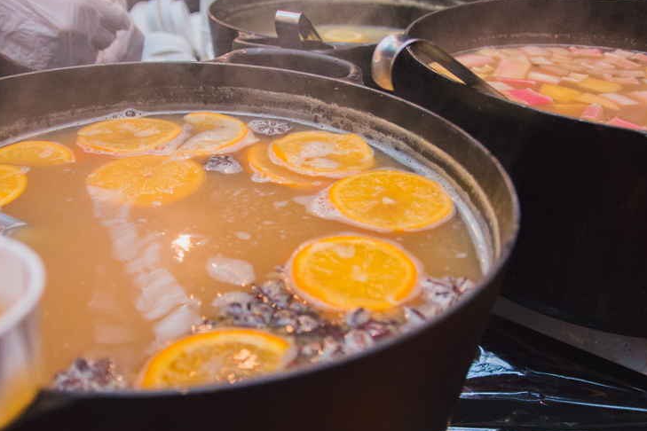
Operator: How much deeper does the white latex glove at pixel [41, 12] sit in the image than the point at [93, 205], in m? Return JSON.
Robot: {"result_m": 0.214}
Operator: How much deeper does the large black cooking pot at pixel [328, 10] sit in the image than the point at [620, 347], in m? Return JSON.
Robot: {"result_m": 0.467}
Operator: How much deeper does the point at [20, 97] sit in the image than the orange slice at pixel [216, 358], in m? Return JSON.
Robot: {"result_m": 0.167}
